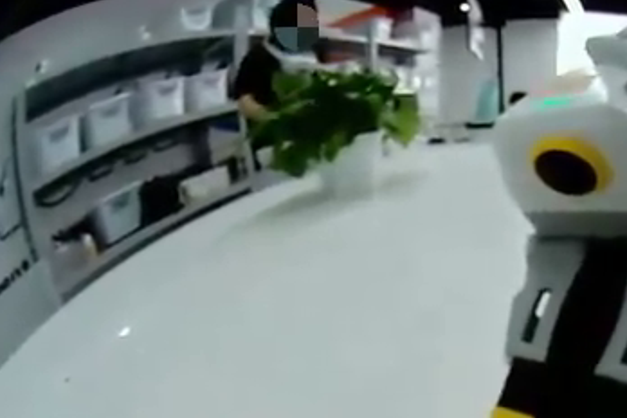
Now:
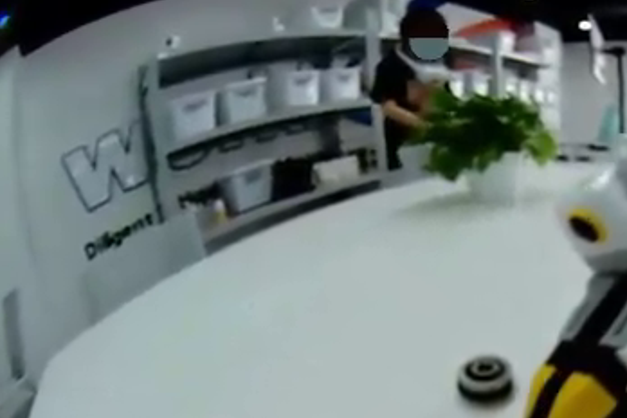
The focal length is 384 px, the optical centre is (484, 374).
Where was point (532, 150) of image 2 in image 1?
[391, 129]
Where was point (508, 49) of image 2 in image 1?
[385, 36]
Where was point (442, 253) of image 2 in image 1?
[269, 269]
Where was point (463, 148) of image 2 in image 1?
[308, 136]
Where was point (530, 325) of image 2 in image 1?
[356, 371]
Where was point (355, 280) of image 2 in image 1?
[166, 325]
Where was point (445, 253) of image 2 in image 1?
[273, 268]
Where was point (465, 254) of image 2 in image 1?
[294, 267]
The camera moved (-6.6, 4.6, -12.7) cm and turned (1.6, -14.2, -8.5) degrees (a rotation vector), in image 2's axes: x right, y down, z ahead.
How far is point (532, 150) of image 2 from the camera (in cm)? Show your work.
Match in image 1: (391, 129)
Lens distortion: too large to triangulate
Estimated depth ≈ 74.9 cm
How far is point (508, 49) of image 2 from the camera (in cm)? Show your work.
Match in image 1: (385, 36)
Lens distortion: too large to triangulate
Estimated depth ≈ 270.1 cm
